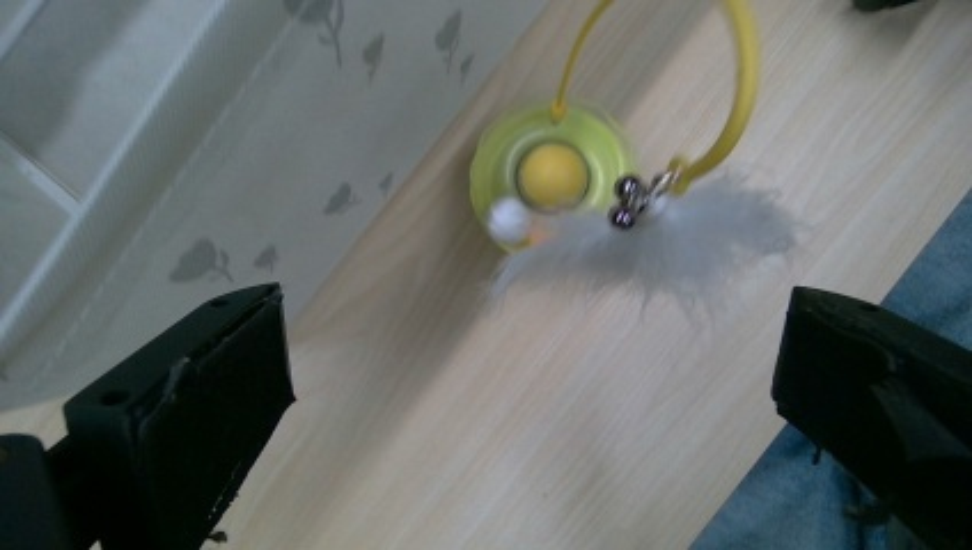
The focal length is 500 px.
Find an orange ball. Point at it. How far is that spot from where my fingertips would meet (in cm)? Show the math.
Where the fingertips would meet: at (531, 303), depth ≈ 11.2 cm
Orange ball: at (551, 175), depth ≈ 25.0 cm
Ahead = object depth − fingertip depth = 25.0 − 11.2 = 13.8 cm
Right of the fingertips ≈ 2.3 cm
Down from the fingertips ≈ -5.6 cm
Distance = √(ahead² + right² + down²) = √(13.8² + 2.3² + (-5.6)²) = 15.1 cm
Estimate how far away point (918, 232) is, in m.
0.29
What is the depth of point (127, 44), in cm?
32.2
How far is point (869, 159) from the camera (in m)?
0.29
